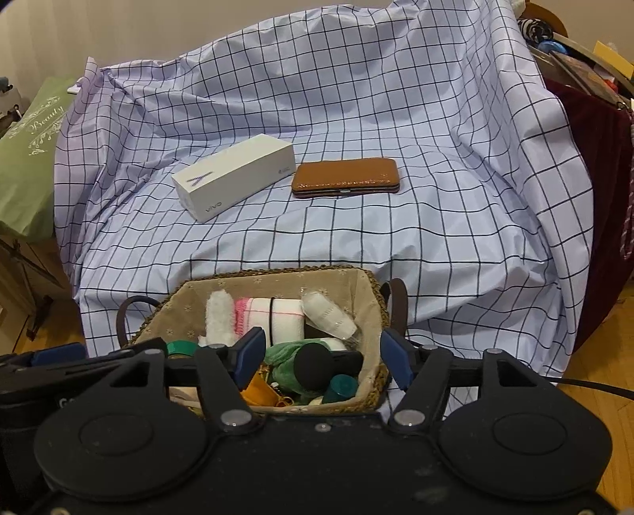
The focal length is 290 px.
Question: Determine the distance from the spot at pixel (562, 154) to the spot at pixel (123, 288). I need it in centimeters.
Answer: Around 57.0 centimeters.

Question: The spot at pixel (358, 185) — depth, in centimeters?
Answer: Maybe 38.6 centimeters.

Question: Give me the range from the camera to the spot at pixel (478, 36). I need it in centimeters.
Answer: Maybe 38.2 centimeters.

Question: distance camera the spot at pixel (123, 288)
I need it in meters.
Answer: 0.334 meters, roughly.

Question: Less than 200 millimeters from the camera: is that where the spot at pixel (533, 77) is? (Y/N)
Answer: N

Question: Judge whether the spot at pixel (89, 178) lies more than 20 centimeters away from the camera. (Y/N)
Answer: Y

